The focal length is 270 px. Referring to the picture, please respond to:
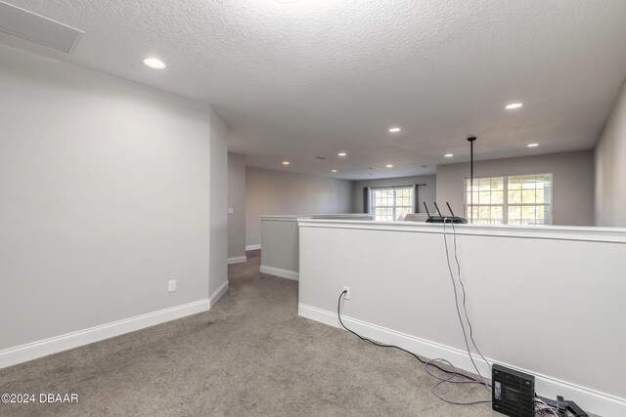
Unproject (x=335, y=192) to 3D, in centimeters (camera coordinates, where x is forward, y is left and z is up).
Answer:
(1103, -89, 63)

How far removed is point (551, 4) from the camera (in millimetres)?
1651

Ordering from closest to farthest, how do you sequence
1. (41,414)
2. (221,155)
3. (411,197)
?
(41,414) < (221,155) < (411,197)

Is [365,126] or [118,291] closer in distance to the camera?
[118,291]

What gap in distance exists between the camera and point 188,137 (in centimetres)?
313

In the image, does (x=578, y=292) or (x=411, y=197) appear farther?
(x=411, y=197)

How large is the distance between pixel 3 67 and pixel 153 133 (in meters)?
1.08

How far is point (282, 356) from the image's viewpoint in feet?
7.31

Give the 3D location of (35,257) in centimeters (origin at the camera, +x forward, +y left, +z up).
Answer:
(223, 226, -40)

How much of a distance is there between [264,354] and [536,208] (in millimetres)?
7002

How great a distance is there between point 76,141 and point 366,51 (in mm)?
2604

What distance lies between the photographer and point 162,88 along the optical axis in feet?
9.35

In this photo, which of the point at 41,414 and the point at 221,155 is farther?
the point at 221,155

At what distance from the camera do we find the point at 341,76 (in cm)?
259

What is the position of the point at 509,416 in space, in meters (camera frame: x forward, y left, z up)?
(1.58, -1.13, -1.20)

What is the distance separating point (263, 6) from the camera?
1.68 metres

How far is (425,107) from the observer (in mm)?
3354

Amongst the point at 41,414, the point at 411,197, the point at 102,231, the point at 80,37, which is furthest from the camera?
the point at 411,197

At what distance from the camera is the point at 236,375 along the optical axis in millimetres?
1978

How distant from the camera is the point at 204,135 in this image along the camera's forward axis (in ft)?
10.7

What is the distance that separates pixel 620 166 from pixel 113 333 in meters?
5.45

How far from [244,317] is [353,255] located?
4.70 feet

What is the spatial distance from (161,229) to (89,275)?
721 millimetres
